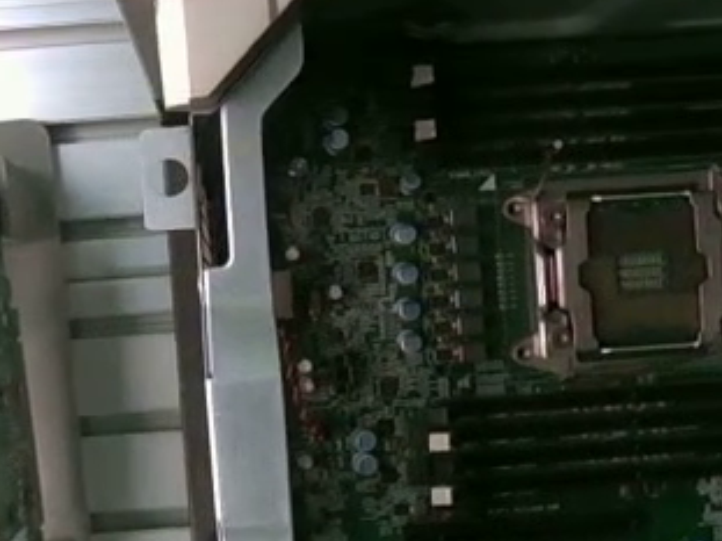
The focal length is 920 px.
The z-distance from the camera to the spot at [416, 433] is 36 centimeters.
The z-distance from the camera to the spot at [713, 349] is 37 centimeters.
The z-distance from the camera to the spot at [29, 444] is 33 centimeters.
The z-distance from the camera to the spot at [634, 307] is 37 centimeters.
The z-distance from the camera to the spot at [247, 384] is 20 centimeters.
